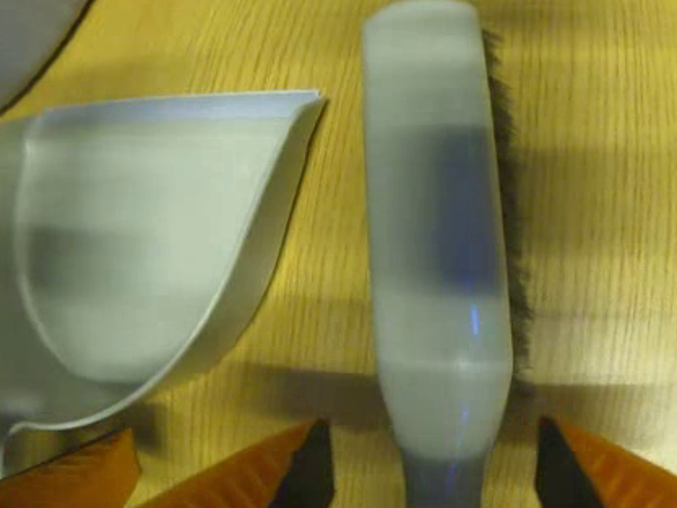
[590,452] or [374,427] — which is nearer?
[590,452]

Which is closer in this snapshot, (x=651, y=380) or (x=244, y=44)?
(x=651, y=380)

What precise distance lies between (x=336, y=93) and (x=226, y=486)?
0.511ft

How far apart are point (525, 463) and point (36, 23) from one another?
326mm

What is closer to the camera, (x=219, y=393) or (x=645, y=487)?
(x=645, y=487)

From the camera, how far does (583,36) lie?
16.3cm

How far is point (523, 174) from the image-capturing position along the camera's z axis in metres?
0.166

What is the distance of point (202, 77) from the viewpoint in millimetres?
209

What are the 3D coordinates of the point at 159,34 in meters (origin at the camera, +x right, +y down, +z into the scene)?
(-0.091, -0.118, 0.221)

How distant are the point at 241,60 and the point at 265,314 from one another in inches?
4.69

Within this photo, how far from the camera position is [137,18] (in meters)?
0.228

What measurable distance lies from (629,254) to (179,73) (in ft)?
0.664

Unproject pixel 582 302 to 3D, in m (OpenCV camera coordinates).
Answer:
(0.080, 0.019, 0.156)

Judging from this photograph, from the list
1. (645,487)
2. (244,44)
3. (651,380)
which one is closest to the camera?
(645,487)

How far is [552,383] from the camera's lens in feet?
0.515

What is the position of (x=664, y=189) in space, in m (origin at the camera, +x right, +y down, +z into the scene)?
(0.111, -0.025, 0.151)

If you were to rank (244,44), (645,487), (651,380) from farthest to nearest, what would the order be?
(244,44) > (651,380) > (645,487)

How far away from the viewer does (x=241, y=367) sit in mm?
196

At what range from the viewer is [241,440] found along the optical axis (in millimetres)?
194

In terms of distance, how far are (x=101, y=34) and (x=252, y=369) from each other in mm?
210

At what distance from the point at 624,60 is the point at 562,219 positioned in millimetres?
75

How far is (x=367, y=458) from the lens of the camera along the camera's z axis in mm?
177

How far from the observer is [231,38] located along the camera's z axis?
8.16 inches
